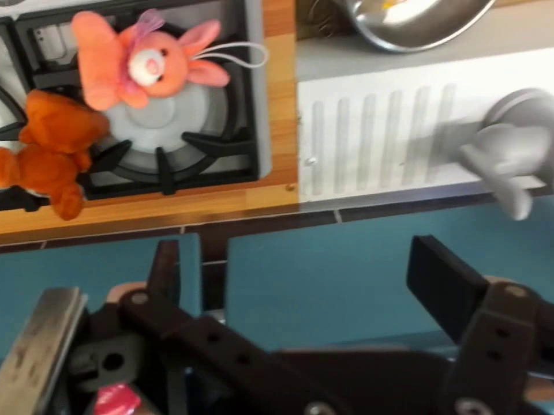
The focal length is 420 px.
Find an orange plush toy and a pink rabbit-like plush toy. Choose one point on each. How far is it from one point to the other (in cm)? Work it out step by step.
Orange plush toy: at (54, 144), depth ≈ 27.6 cm
Pink rabbit-like plush toy: at (152, 63), depth ≈ 22.8 cm
Difference in the image plane ≈ 8.1 cm
Depth difference = 27.6 − 22.8 = 4.8 cm
Distance = √(difference in the image plane² + depth difference²) = √(8.1² + 4.8²) = 9.4 cm
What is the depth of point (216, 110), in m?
0.28
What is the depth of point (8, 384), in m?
0.08
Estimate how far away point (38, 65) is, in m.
0.27
